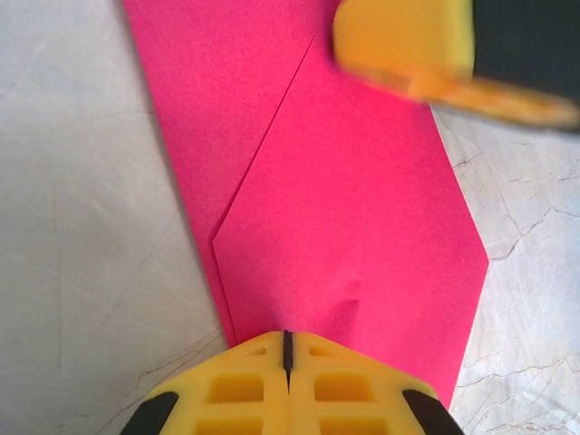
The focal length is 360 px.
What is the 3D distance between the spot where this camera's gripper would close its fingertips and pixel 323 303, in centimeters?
1.8

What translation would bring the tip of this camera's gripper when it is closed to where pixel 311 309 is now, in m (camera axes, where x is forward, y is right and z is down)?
(0.006, 0.007, -0.010)

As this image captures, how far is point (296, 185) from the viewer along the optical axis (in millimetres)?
97

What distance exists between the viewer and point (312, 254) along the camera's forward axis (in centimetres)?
10.0

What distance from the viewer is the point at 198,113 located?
8.2 centimetres

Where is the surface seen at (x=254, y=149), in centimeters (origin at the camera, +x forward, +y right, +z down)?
(9.0, -0.8, -1.7)

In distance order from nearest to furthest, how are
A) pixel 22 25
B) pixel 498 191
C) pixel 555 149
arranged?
pixel 22 25 → pixel 498 191 → pixel 555 149

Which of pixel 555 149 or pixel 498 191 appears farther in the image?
pixel 555 149

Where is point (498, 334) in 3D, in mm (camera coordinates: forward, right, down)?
(158, 96, 52)

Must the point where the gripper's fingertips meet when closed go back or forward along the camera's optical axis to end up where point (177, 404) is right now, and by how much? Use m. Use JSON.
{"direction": "back", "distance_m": 0.033}

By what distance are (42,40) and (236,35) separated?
0.135 feet

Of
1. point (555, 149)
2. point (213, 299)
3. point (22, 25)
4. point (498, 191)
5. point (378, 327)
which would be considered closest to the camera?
point (22, 25)

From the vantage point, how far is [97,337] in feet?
0.24

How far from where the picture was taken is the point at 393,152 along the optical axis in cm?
11.7

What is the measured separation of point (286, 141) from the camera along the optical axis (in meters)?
0.10

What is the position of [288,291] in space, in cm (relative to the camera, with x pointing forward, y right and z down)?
(9.5, 0.1, 1.9)

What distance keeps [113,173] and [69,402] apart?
46mm

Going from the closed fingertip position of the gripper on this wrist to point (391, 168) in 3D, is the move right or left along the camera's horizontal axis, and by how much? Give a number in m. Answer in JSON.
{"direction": "right", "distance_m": 0.034}

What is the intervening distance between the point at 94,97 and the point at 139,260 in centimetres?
3.4

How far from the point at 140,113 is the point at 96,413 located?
0.206 feet

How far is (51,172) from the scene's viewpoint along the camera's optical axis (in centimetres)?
6.7

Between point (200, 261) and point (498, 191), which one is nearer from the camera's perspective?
point (200, 261)

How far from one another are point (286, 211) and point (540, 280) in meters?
0.16

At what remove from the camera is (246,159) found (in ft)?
0.29

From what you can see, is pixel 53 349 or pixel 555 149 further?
pixel 555 149

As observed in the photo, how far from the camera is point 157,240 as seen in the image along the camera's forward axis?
0.08 metres

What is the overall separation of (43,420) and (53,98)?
62mm
